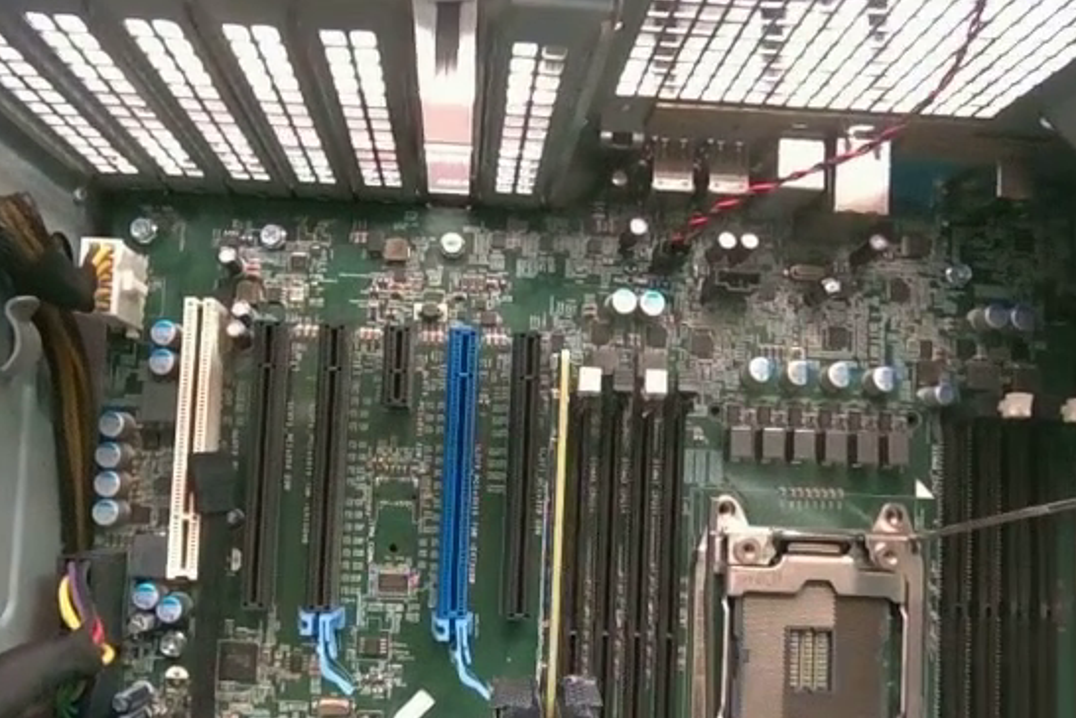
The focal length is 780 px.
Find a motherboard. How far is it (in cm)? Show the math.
Position in the image: (432, 458)
Edges: (99, 527), (939, 521)
Apparent span = √((939 − 99)² + (527 − 521)²) = 840 px
Physical span ≈ 27.3 cm
Distance from the camera = focal length × physical span / apparent span = 780 × 27.3 / 840 = 25.4 cm
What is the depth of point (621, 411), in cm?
24.8
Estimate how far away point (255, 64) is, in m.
0.17
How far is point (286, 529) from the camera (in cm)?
24.9
